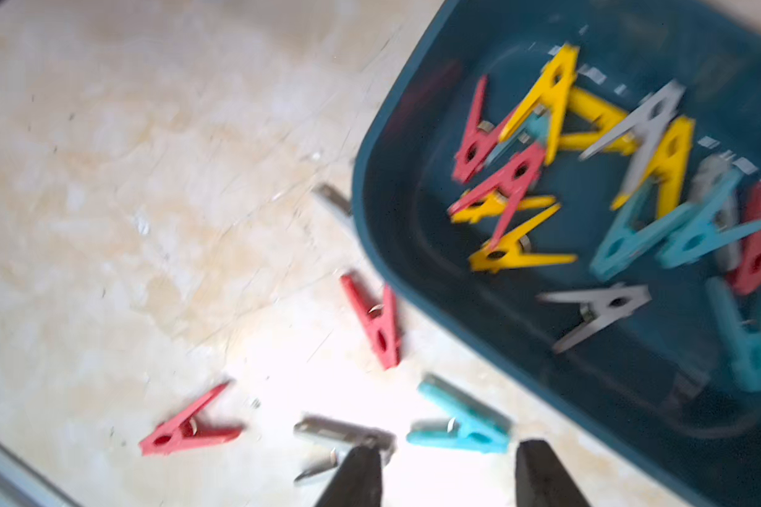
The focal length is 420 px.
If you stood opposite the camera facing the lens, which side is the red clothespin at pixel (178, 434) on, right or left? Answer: right
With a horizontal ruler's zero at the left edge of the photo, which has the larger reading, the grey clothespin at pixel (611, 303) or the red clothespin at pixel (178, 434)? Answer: the grey clothespin
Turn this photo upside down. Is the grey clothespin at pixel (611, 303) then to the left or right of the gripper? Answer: left
